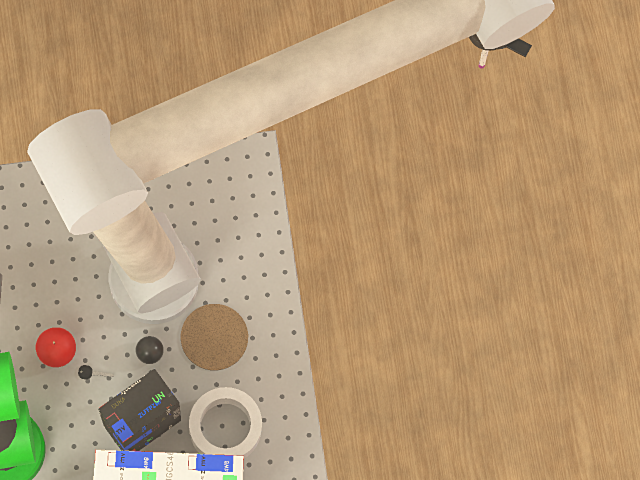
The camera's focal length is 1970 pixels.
Please tell me whether pixel (87, 118) or the ball at (149, 350) is farther from the camera.
The ball at (149, 350).
How far is the box at (141, 412) from where the picture was taken?
9.3 ft.
In terms of distance from the camera, by what margin does pixel (170, 228) exceed pixel (539, 8)?
1.4 ft.
Which object has the greater depth, pixel (256, 50) or pixel (267, 313)?
Pixel (256, 50).
For this image, is pixel (67, 304) less than 7 ft away from the camera? (yes/no)
No.
Looking at this photo, what's the depth of the coaster at (214, 337)?
9.9 ft.
